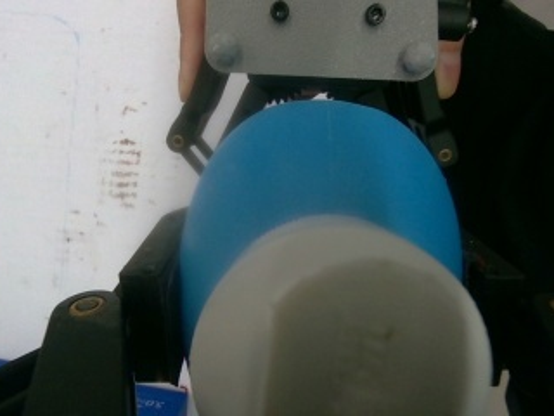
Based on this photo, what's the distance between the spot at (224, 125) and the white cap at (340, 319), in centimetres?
34.5 centimetres

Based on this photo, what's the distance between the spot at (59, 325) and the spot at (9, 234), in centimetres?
42.1 centimetres

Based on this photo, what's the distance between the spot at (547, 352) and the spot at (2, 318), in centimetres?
50.7 centimetres

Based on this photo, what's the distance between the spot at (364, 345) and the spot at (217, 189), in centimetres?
4.4 centimetres

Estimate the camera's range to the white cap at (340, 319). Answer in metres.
0.059 metres

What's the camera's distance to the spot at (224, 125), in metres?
0.383 metres

